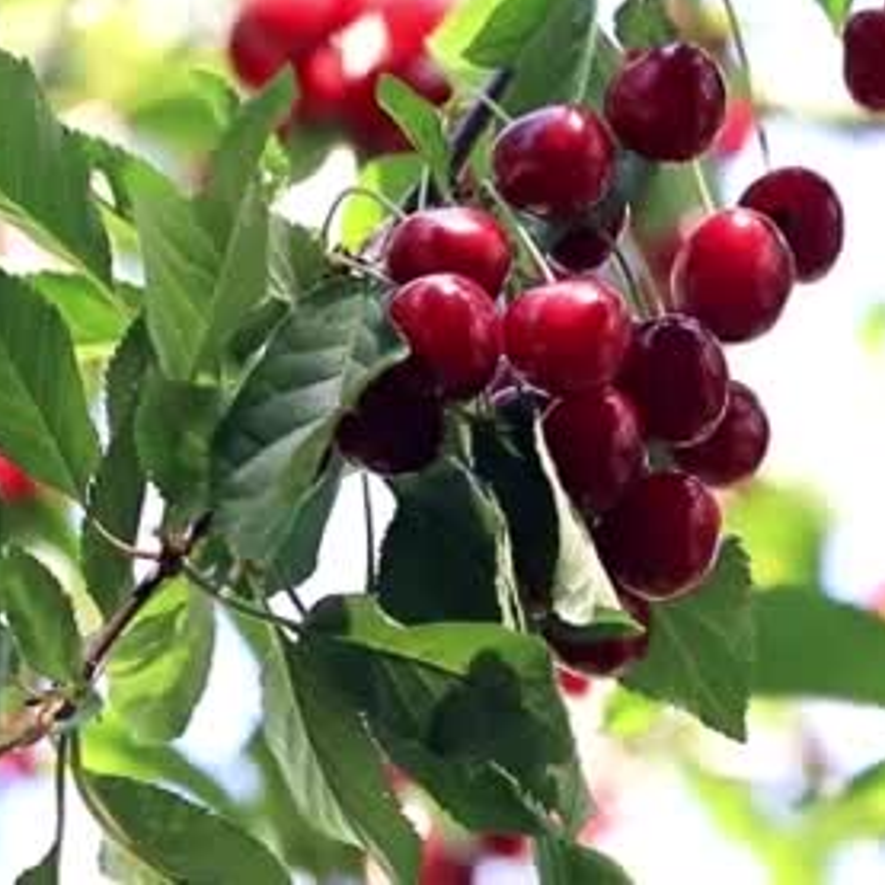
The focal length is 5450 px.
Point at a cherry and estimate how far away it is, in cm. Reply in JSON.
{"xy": [733, 273], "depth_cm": 77.2}
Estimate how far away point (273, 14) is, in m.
1.105
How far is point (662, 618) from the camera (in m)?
0.786
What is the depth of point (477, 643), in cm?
72.4
